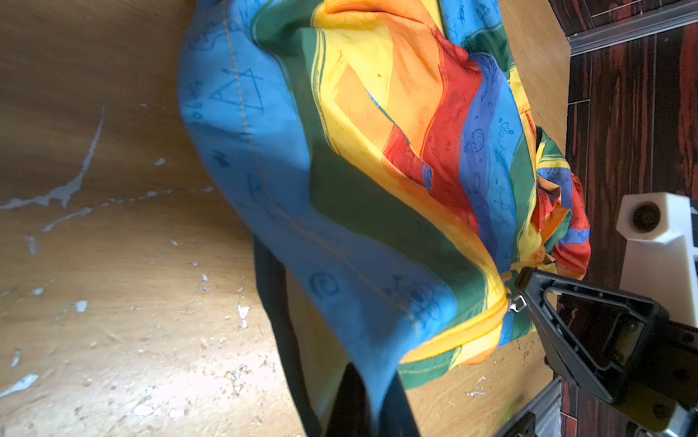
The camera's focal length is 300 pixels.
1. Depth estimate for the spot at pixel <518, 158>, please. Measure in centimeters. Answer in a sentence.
The range from the camera to the spot at pixel <518, 158> is 34.3 centimeters.
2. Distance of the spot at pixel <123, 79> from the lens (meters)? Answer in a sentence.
In this image, the depth of the spot at pixel <123, 79> is roughly 0.144 meters.
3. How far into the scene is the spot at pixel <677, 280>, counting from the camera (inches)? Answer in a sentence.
The camera sees the spot at pixel <677, 280> at a depth of 7.4 inches.
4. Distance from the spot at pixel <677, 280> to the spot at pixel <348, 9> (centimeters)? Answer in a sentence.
The spot at pixel <348, 9> and the spot at pixel <677, 280> sit about 27.5 centimeters from each other.
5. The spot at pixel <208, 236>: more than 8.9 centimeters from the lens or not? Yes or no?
Yes.
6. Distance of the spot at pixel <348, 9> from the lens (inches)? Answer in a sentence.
From the lens, the spot at pixel <348, 9> is about 7.8 inches away.
